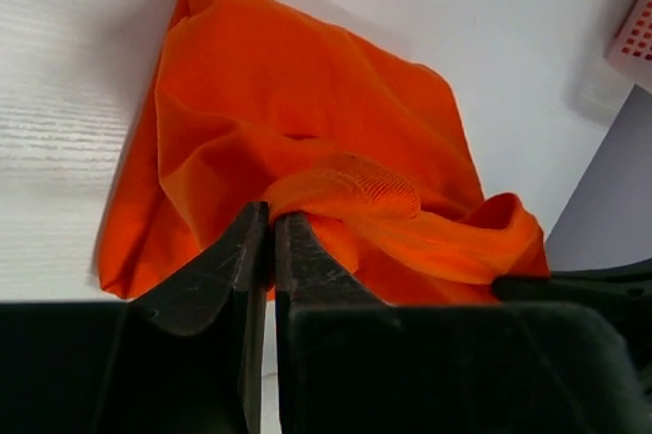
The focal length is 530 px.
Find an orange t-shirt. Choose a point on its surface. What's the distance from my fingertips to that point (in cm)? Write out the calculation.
Where the fingertips would meet: at (272, 212), depth ≈ 14.9 cm
Orange t-shirt: at (290, 120), depth ≈ 27.8 cm
Ahead = object depth - fingertip depth = 27.8 - 14.9 = 12.9 cm
Right of the fingertips ≈ 0.4 cm
Down from the fingertips ≈ -3.4 cm
Straight-line distance = sqrt(ahead^2 + right^2 + down^2) = sqrt(12.9^2 + 0.4^2 + (-3.4)^2) = 13.3 cm
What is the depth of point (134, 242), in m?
0.30
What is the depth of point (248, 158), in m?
0.19
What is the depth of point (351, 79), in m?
0.30
